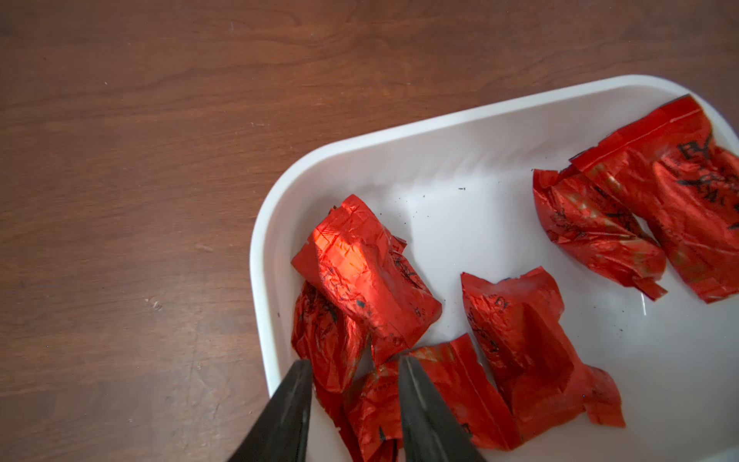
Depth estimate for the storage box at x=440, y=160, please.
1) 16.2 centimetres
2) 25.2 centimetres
1
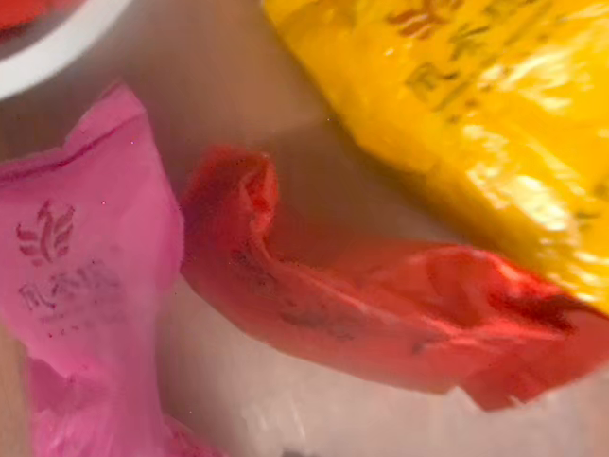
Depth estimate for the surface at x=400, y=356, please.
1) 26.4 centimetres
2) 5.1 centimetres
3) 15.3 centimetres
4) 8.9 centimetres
3
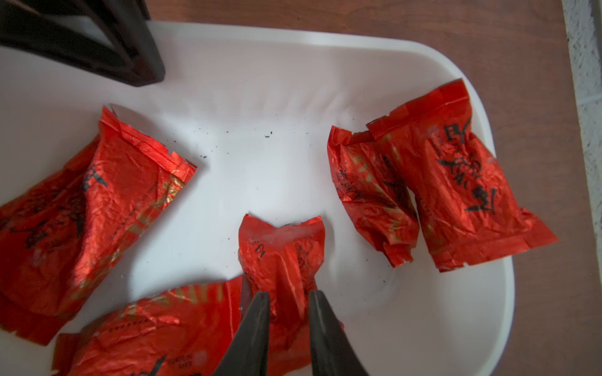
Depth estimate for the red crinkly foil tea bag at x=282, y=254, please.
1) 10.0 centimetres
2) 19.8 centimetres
1
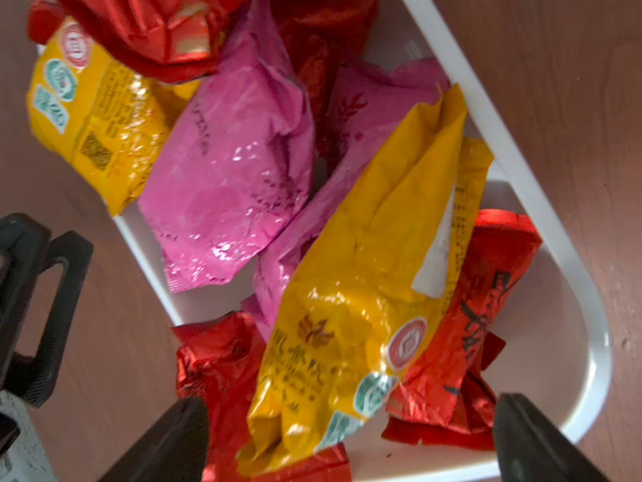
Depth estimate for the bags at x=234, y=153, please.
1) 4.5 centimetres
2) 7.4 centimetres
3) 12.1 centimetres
3
